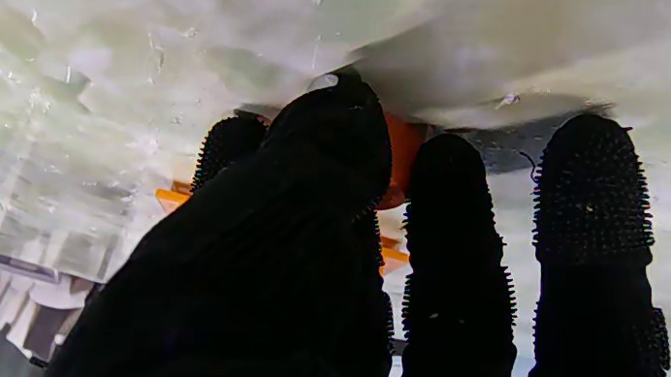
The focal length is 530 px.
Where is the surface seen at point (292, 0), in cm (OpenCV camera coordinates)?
(-0.7, -3.0, 8.7)

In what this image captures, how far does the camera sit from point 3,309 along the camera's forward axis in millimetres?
2129

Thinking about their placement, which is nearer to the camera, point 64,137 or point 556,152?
point 556,152

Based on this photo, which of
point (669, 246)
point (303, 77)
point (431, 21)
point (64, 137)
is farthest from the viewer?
point (64, 137)

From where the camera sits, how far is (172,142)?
6.44 inches

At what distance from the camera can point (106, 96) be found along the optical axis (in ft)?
0.46

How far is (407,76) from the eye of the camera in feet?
0.33

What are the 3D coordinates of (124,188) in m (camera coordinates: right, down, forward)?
(-0.091, 0.000, 0.230)

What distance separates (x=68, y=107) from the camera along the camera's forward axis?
0.15 metres

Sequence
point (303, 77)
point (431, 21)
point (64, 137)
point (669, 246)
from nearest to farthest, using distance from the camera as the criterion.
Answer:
point (431, 21)
point (303, 77)
point (669, 246)
point (64, 137)

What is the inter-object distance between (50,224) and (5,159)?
0.15 meters

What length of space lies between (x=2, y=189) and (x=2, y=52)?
19.7cm

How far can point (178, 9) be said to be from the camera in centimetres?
9.7

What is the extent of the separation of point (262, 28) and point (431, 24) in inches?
1.20

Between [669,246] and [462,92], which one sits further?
[669,246]

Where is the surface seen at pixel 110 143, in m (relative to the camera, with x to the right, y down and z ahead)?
(-0.076, -0.015, 0.180)

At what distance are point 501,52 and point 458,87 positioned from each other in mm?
14

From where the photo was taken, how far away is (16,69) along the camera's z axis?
0.454 ft

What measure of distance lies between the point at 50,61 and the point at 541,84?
112mm

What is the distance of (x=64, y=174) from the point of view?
0.23 meters

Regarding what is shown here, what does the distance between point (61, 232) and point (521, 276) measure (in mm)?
331

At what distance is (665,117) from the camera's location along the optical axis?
0.09 meters

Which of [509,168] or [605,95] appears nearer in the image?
[605,95]
